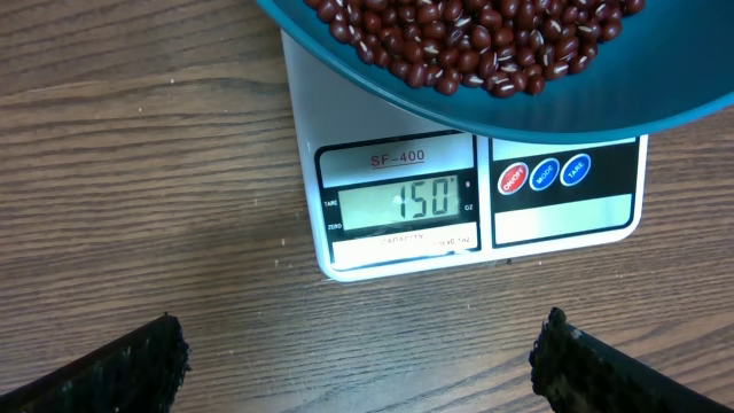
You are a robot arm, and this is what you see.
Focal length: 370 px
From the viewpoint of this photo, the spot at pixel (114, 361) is 7.0 cm away.
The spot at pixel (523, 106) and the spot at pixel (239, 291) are 14.8 cm apart.
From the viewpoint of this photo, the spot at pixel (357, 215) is 16.2 cm away.
